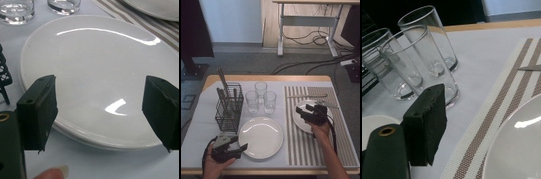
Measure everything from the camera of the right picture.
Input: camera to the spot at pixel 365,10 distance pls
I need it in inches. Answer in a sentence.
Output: The z-distance from the camera to the spot at pixel 365,10 is 47.6 inches.
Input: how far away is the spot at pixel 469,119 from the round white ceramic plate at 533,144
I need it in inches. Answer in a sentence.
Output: Measured point to point, the round white ceramic plate at 533,144 and the spot at pixel 469,119 are 3.5 inches apart.
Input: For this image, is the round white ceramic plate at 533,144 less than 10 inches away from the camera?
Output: Yes.
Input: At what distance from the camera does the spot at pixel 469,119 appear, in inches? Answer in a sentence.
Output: Looking through the camera, the spot at pixel 469,119 is about 9.0 inches away.
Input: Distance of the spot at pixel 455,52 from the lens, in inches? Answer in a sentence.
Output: The spot at pixel 455,52 is at a depth of 14.7 inches.
